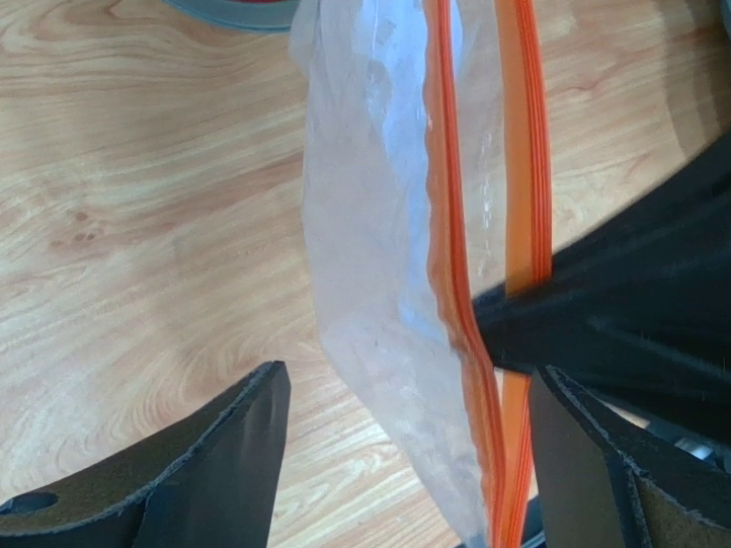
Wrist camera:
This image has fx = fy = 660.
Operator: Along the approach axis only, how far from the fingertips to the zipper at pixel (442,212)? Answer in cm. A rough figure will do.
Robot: About 4 cm
